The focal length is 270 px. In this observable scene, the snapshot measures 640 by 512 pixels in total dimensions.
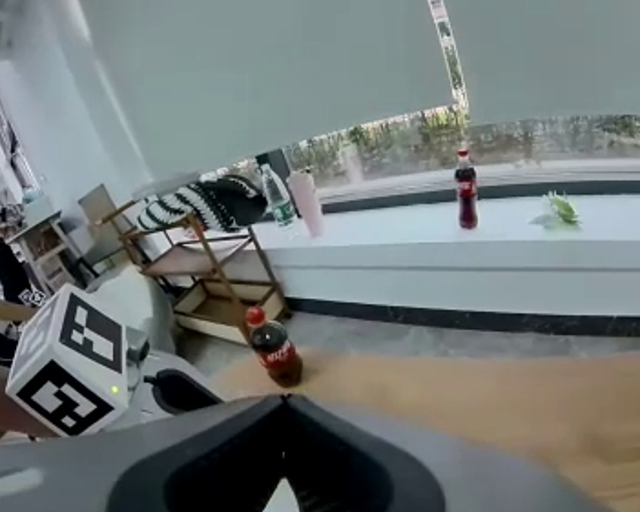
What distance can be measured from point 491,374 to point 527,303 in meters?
0.615

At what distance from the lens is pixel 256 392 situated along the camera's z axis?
0.451 metres

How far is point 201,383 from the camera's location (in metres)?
0.241

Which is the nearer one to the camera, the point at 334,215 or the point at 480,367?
the point at 480,367

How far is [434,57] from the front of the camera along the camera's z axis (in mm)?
699

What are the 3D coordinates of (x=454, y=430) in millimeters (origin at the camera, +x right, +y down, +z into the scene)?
(179, 223, 305)

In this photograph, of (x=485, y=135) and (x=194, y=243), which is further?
(x=194, y=243)

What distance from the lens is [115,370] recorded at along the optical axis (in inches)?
5.77

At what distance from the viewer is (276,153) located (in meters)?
1.232

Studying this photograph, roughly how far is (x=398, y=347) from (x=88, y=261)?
2066 mm

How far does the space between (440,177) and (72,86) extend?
210.1 cm

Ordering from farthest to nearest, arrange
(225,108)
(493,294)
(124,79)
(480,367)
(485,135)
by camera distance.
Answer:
(124,79) → (225,108) → (485,135) → (493,294) → (480,367)

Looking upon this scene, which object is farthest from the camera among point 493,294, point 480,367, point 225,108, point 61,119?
point 61,119

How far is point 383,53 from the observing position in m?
0.751

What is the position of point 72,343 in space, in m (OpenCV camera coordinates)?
(-0.152, 0.054, 0.126)

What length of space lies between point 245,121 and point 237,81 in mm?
170

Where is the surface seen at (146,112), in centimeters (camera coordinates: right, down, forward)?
(-96.0, -83.3, 128.6)

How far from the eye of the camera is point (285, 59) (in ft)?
2.868

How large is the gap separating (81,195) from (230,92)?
1.897 m

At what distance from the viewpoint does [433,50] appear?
689mm

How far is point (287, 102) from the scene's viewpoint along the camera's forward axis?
97.4 cm

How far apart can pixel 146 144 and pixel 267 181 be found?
1019 mm

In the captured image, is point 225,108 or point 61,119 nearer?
point 225,108
